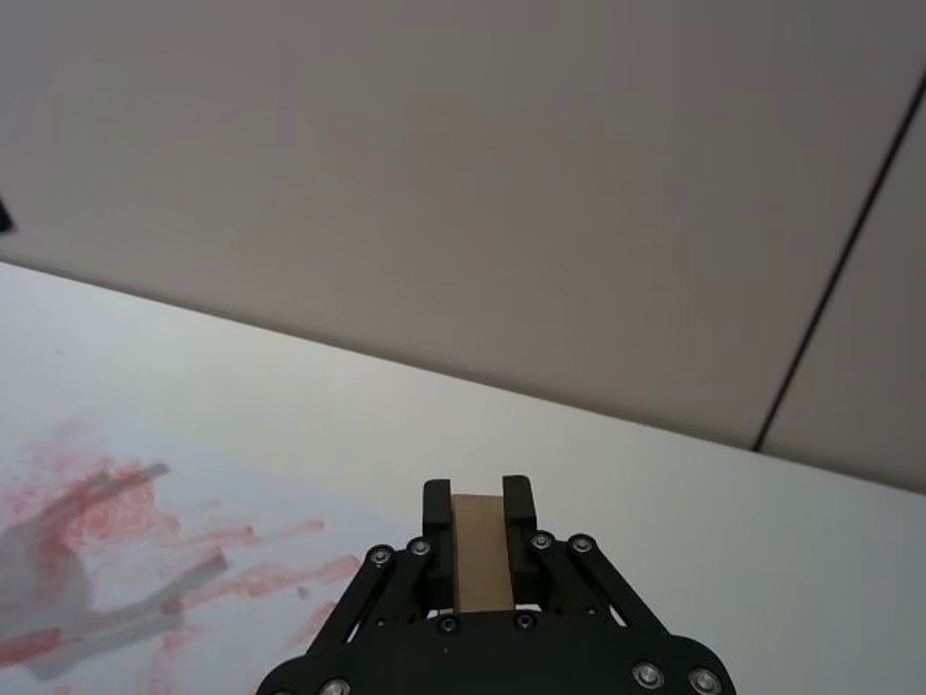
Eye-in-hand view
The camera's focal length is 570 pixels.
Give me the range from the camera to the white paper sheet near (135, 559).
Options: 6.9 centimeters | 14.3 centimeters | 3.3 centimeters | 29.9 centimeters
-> 29.9 centimeters
